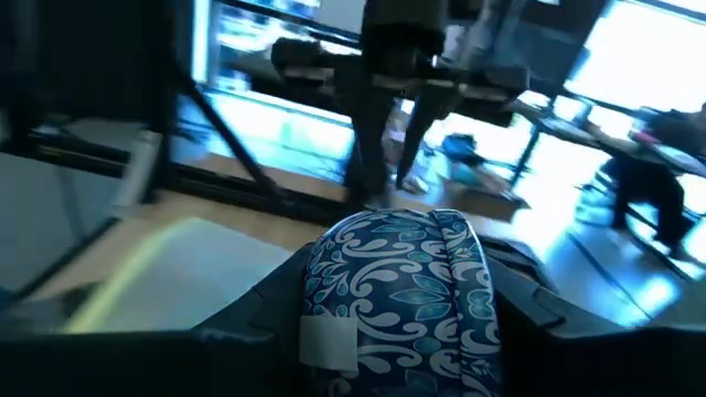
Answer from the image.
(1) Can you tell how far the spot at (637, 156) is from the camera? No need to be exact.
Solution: Looks like 205 centimeters.
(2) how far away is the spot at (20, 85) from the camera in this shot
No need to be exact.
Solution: It's 60 centimeters away.
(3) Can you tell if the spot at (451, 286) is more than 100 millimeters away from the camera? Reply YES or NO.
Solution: NO.
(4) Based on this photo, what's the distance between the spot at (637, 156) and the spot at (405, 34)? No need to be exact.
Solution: The distance is about 243 centimeters.
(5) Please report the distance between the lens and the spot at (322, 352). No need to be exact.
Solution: About 7 centimeters from the camera.
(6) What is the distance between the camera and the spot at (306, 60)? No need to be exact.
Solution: Roughly 25 centimeters.
